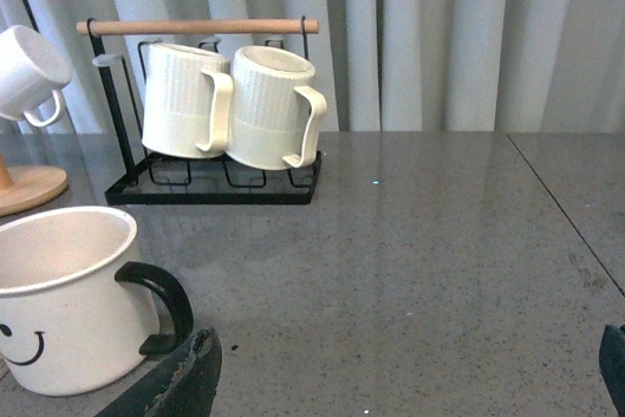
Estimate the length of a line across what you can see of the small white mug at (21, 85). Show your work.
True span: about 9.2 cm
Endpoints: (15, 120), (31, 30)
Apparent span = sqrt((31 - 15)^2 + (120 - 30)^2) = 91 px
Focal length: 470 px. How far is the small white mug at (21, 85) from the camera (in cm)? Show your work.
Depth = focal length * true span / apparent span = 470 * 9.2 / 91 = 47.5 cm
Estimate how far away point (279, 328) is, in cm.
33.4
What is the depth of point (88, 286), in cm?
25.7
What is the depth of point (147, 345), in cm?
30.2
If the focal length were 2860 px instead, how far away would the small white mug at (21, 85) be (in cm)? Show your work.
Depth = focal length * true span / apparent span = 2860 * 9.2 / 91 = 289.1 cm
